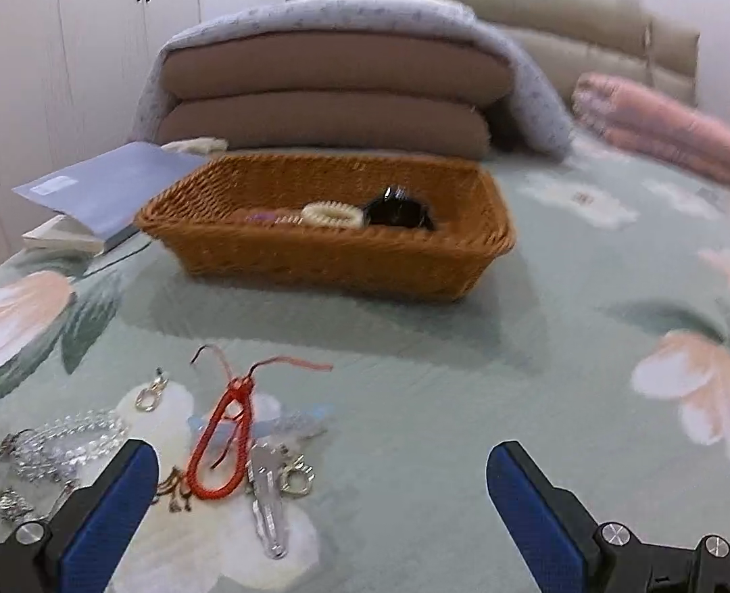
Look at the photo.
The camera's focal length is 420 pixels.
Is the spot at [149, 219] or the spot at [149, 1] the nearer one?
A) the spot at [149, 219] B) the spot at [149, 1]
A
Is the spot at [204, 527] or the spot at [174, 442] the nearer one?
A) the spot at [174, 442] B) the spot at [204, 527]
B
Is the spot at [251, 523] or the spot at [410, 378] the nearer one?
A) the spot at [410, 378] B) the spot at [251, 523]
B
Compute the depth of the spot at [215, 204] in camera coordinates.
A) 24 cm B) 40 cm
B
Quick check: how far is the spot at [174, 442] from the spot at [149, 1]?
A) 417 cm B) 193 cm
B
